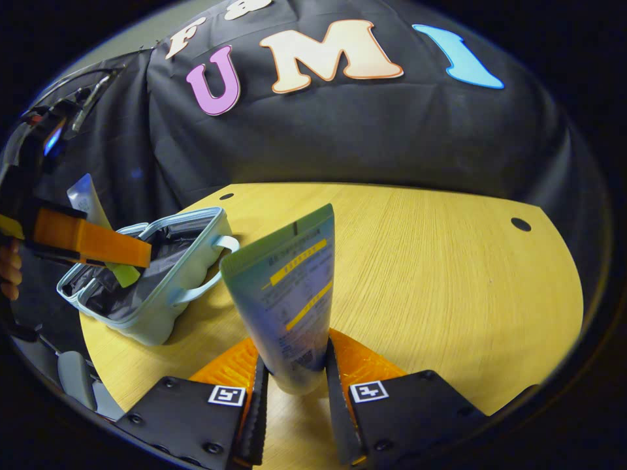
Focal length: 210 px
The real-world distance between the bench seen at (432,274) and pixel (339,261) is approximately 6 inches.
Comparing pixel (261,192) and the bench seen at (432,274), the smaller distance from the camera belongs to the bench seen at (432,274).
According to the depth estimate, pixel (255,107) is 21 inches from the camera.
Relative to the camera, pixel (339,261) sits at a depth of 12 inches.
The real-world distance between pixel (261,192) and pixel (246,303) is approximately 25 inches.
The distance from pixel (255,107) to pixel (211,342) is 28 inches.
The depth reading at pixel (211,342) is 8 inches.
